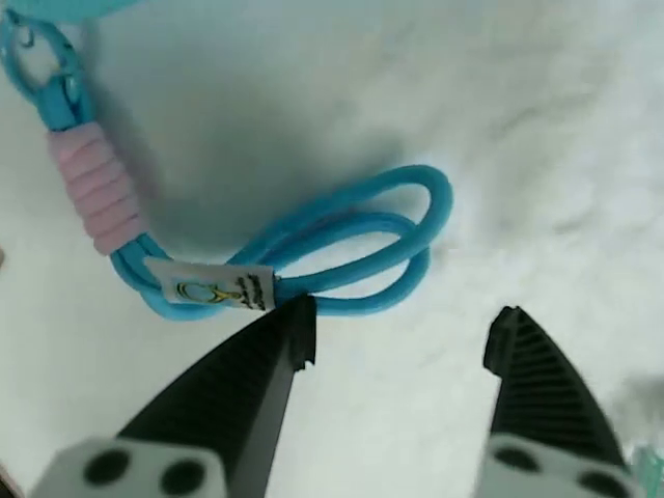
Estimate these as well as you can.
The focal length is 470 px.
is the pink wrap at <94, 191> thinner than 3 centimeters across yep
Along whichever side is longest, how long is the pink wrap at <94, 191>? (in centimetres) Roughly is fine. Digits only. 3
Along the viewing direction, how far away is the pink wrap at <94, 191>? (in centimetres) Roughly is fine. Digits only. 13
